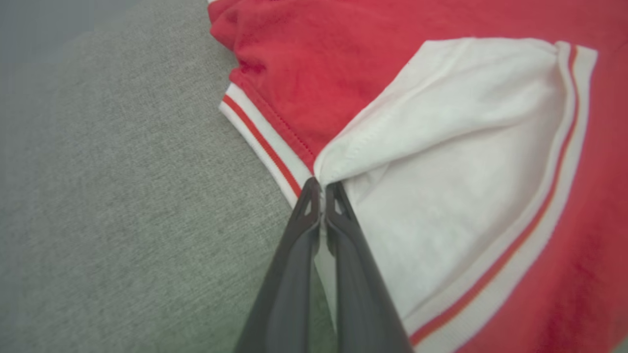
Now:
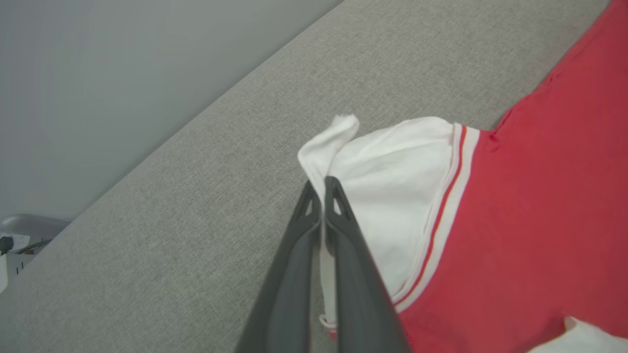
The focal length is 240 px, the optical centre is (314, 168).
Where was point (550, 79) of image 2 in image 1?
out of view
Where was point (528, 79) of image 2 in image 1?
out of view
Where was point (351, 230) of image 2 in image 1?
on the gripper
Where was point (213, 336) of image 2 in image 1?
[112, 135]
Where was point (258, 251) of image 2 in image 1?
[193, 62]
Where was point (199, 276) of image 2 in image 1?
[121, 82]
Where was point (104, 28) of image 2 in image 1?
out of view
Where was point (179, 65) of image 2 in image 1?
out of view
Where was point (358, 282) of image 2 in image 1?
on the gripper
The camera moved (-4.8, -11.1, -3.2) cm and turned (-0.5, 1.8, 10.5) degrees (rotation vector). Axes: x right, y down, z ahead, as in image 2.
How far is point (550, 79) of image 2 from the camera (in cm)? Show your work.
Same point in image 1: out of view, so can't triangulate
Depth ≈ 18.6 cm
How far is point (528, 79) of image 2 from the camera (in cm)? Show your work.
Same point in image 1: out of view, so can't triangulate
Depth ≈ 19.3 cm
